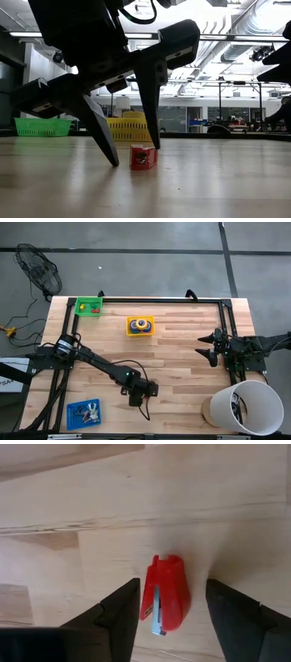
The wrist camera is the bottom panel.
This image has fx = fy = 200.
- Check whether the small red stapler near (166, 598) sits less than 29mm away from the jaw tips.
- Yes.
